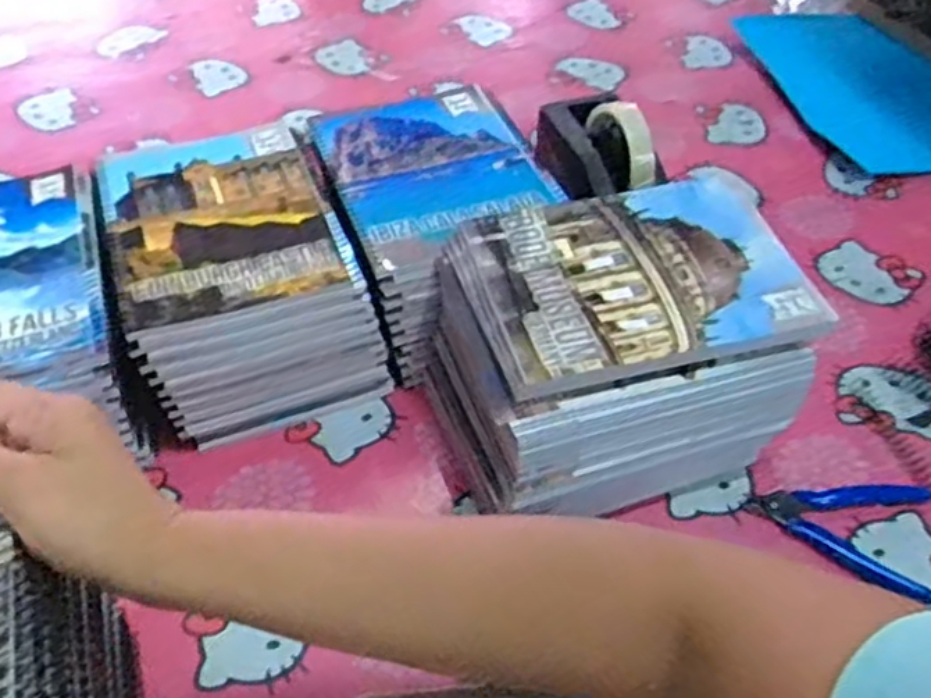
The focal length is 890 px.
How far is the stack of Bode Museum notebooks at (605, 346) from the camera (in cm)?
59.7
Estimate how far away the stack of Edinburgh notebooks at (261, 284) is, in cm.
66.6
